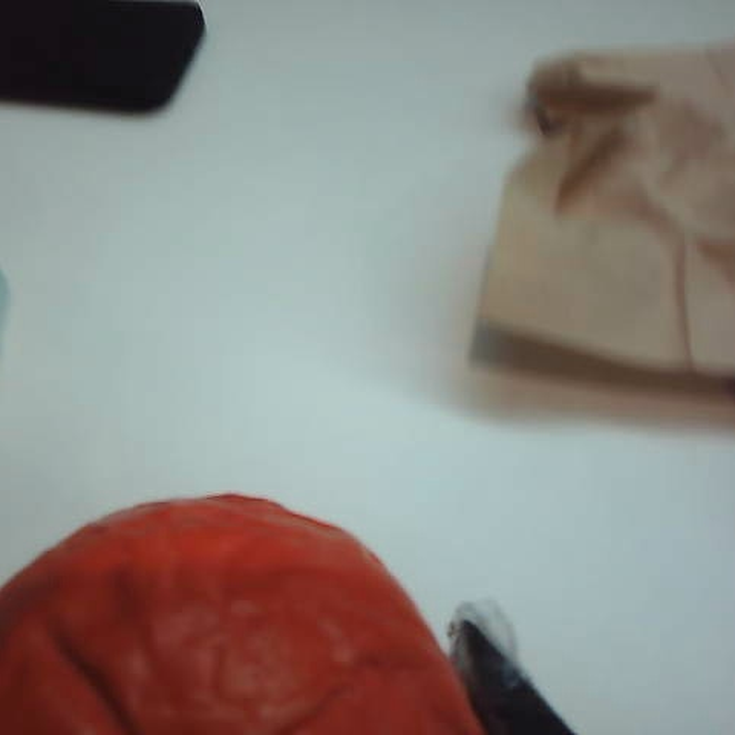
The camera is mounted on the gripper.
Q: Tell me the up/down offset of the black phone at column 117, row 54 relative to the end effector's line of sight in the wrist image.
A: Up: 0.030m
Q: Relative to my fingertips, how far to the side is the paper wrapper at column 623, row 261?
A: Right: 0.122m
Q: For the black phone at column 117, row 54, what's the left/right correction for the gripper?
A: Left: 0.080m
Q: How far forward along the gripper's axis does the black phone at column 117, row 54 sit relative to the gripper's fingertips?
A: 0.327m
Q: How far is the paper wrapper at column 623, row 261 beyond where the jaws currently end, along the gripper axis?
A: 0.158m
